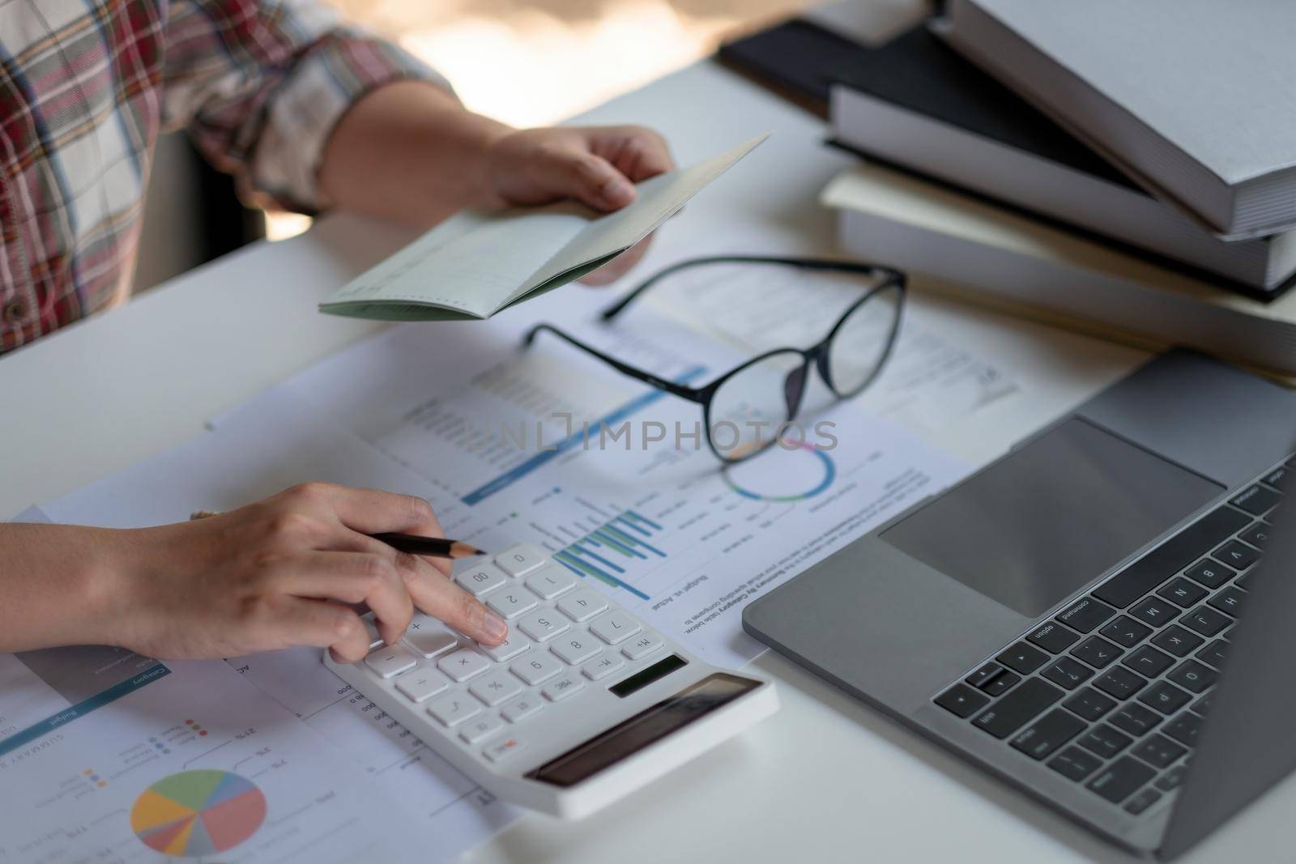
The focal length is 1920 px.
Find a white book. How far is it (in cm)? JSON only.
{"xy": [515, 252], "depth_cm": 88.4}
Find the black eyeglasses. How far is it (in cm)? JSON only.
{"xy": [778, 372], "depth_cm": 91.3}
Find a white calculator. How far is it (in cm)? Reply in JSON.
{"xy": [554, 692], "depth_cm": 74.1}
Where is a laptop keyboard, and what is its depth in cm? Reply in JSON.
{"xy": [1129, 660], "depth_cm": 74.4}
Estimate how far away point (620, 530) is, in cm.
84.0
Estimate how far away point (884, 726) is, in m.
0.748
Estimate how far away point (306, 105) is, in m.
1.087
